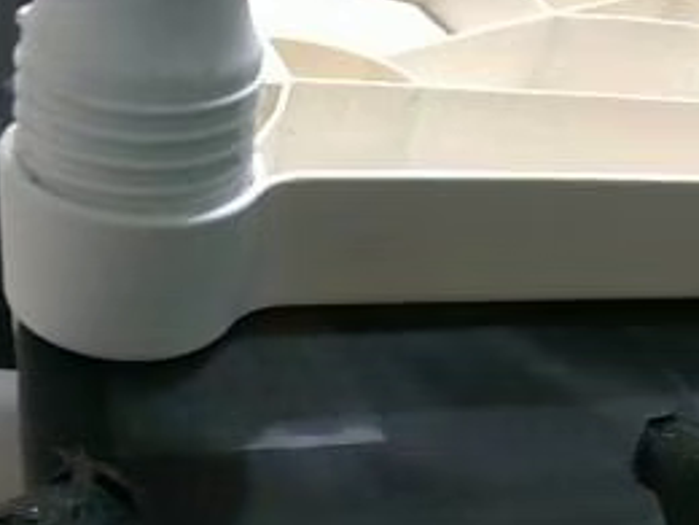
What's the depth to pixel (208, 310) (metres)? No need to be exact.
=> 0.19 meters
What's the depth to pixel (229, 375) (metres)? No need to be exact.
=> 0.19 meters
What's the depth to pixel (541, 192) (metres)? No need to be exact.
=> 0.20 meters
What's the depth to pixel (444, 362) (metres)? No need to be exact.
=> 0.20 meters
